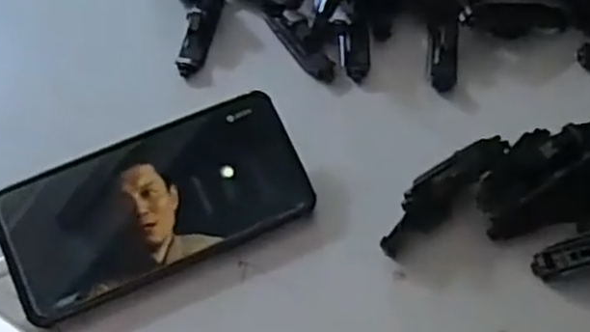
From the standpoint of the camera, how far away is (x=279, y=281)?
1.339 ft

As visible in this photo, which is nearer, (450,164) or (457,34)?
(450,164)

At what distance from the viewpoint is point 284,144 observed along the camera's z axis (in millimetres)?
427

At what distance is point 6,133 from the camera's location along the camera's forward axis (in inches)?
18.45

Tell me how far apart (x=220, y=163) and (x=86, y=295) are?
0.104 metres

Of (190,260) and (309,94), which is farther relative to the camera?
(309,94)

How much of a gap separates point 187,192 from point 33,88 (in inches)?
6.06

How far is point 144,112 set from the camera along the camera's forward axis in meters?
0.477

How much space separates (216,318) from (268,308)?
29mm

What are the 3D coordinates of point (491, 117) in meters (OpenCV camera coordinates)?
(0.124, -0.031, 0.464)

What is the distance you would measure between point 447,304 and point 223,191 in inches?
5.48

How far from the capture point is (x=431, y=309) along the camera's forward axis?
0.394 meters

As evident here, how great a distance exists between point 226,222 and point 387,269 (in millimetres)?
94

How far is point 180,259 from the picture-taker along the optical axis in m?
0.403

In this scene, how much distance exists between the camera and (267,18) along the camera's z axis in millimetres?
506

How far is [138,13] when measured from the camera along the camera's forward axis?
515mm

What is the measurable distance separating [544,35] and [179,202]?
0.274 meters

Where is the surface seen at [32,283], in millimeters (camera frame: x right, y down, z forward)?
(-140, 62, 386)

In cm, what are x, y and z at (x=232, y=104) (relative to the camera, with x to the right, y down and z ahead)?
(-3.7, -3.6, 43.3)

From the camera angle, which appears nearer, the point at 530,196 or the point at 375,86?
the point at 530,196

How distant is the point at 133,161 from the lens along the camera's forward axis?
0.410 meters
